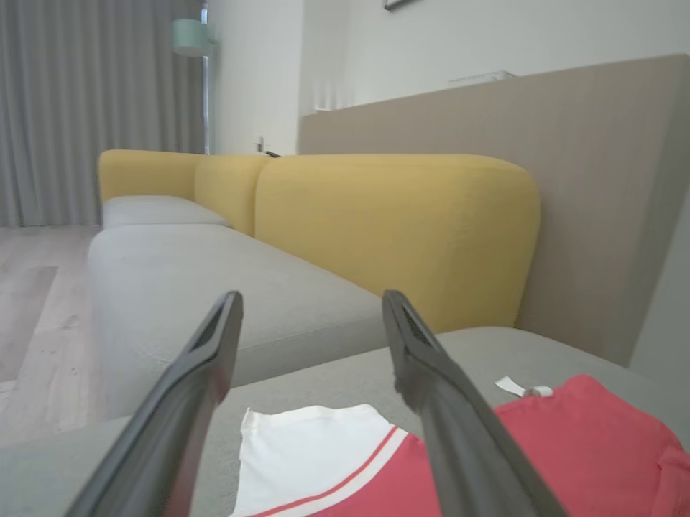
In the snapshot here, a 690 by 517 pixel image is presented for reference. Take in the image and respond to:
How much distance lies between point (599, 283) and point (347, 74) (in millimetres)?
1589

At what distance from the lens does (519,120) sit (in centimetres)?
93.6

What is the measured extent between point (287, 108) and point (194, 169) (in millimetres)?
992

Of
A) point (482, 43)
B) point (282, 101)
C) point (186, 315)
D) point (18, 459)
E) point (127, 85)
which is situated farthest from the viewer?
point (127, 85)

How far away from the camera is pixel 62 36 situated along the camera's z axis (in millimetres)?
2515

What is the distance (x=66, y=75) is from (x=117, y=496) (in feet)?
12.07

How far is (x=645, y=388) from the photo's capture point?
0.49 meters

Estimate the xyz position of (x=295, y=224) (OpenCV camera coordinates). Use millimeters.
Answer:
(-184, -124, 1279)

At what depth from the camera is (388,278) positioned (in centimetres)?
87.5

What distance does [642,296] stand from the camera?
0.85 metres

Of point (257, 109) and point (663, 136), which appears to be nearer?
point (663, 136)

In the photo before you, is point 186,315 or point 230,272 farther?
point 230,272

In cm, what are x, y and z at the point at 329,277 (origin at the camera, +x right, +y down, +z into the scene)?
(-4.1, 4.9, 89.9)

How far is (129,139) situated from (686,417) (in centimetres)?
364.2

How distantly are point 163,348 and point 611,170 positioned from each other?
935mm

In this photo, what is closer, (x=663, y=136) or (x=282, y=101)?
(x=663, y=136)

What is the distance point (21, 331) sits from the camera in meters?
1.08

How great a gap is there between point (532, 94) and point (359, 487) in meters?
0.97

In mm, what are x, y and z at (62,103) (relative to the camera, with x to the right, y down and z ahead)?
(-2282, -1266, 2607)

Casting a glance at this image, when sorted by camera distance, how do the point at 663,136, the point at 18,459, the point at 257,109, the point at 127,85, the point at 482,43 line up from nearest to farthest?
1. the point at 18,459
2. the point at 663,136
3. the point at 482,43
4. the point at 257,109
5. the point at 127,85

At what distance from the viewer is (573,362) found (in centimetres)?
53.8

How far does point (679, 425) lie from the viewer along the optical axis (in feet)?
1.33

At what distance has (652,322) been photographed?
89.8cm
